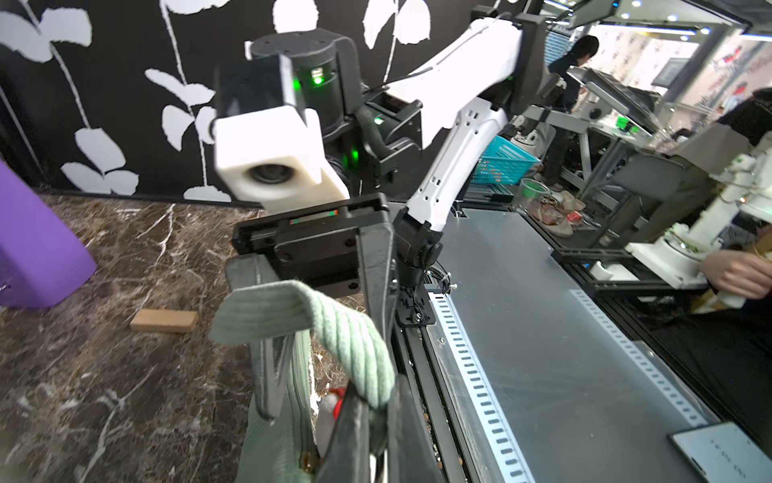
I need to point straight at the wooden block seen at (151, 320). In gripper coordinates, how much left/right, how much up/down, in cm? The alignment correction needed for the wooden block seen at (151, 320) in the tool frame is 31.9 cm left and 18.5 cm down.
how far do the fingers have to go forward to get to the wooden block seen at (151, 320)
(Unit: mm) The wooden block seen at (151, 320) is 225 mm ahead.
